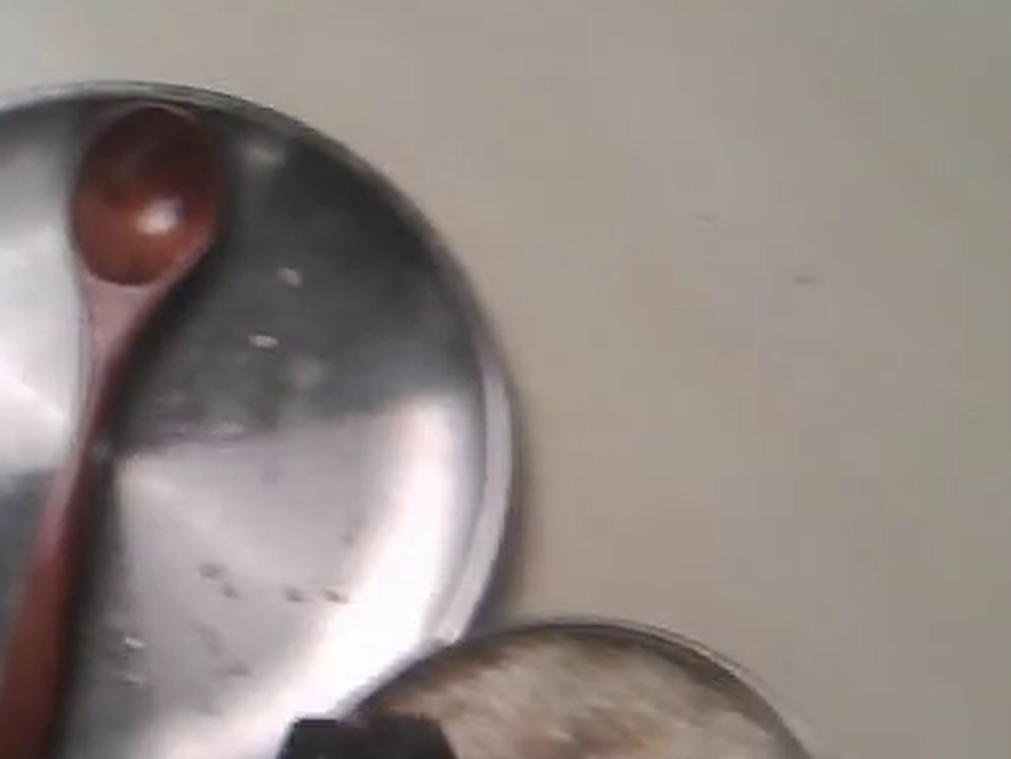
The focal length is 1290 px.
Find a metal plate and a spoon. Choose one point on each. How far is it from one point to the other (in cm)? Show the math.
Metal plate: pixel (305, 502), depth ~ 33.7 cm
Spoon: pixel (148, 195), depth ~ 34.9 cm
Difference in the image plane ~ 9.3 cm
Depth difference = 34.9 - 33.7 = 1.2 cm
Total distance = sqrt(difference in the image plane**2 + depth difference**2) = sqrt(9.3**2 + 1.2**2) = 9.4 cm
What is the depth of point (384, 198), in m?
0.349
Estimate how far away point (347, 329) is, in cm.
34.8
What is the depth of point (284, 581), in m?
0.331
